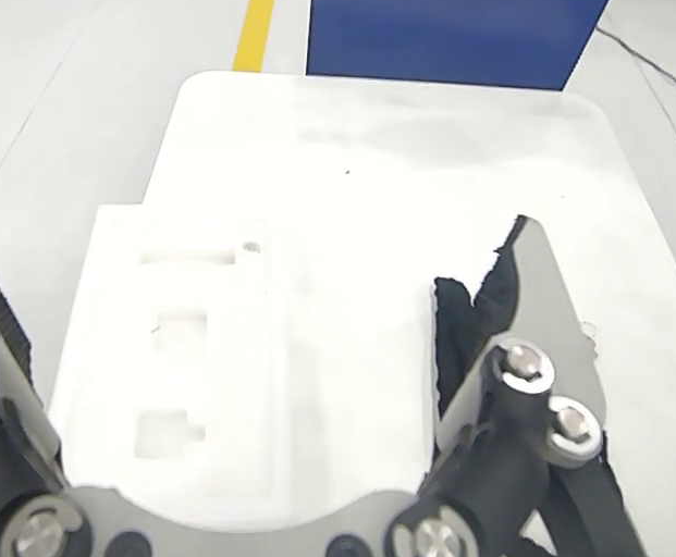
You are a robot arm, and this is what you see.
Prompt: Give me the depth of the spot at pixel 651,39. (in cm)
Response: 199.7 cm.

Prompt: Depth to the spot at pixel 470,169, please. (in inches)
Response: The camera is 26.5 in from the spot at pixel 470,169.

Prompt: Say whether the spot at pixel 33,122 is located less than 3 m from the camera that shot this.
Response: yes

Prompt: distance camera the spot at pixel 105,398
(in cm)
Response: It's about 42.9 cm away.

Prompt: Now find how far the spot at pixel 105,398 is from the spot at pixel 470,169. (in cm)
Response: Looks like 49.5 cm.

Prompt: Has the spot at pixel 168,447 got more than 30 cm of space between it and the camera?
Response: yes

